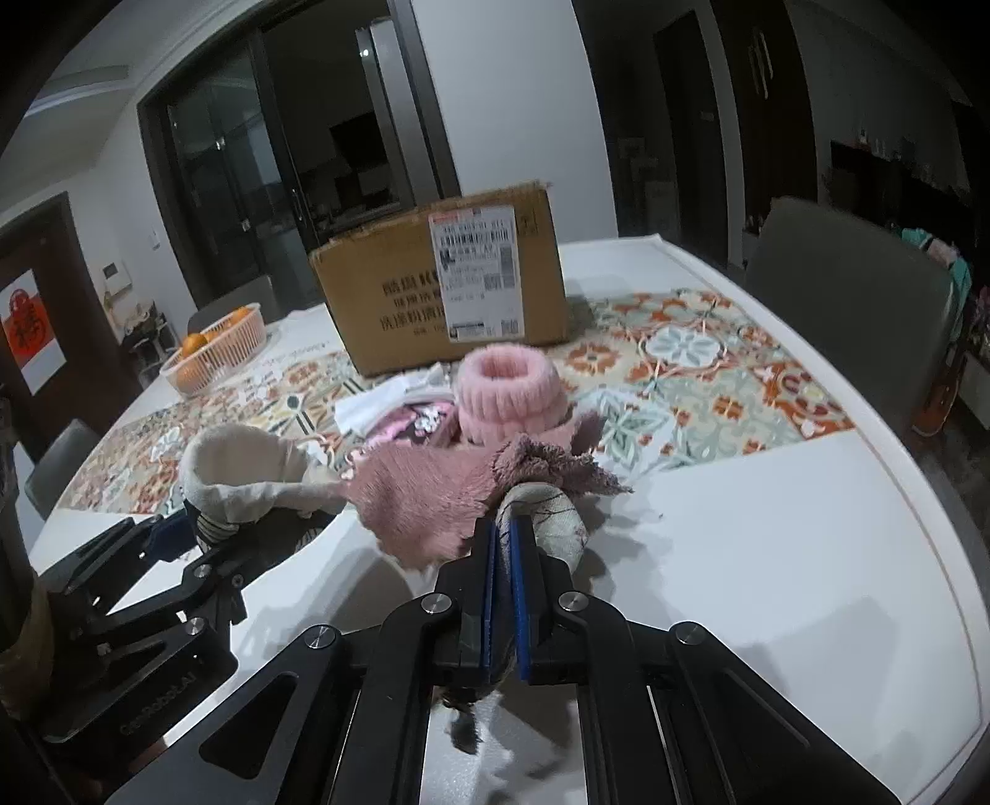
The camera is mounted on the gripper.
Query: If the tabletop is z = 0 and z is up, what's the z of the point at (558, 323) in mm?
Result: 25 millimetres
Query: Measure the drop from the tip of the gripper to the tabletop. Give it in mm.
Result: 73 millimetres
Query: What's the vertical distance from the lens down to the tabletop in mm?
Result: 182 millimetres
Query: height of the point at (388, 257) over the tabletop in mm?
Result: 120 millimetres
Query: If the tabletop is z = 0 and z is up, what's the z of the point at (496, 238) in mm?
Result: 115 millimetres
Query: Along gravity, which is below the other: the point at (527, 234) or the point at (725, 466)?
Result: The point at (725, 466)
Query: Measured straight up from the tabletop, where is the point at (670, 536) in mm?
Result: 0 millimetres
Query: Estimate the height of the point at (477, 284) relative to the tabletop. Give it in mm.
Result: 76 millimetres
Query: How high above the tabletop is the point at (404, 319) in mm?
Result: 57 millimetres
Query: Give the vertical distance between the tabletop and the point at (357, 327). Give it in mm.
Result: 60 millimetres
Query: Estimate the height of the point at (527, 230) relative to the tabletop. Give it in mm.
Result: 118 millimetres
